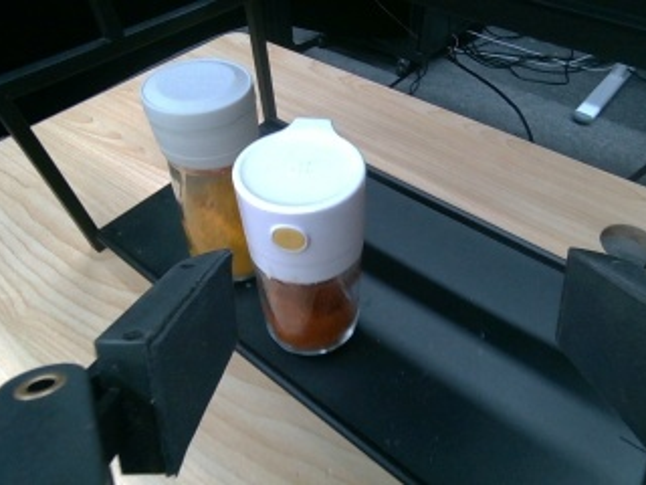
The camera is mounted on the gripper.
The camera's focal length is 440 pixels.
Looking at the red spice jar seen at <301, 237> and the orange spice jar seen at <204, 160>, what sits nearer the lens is the red spice jar.
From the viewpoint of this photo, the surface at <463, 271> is 0.316 meters away.
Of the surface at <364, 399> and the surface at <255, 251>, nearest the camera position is the surface at <255, 251>.
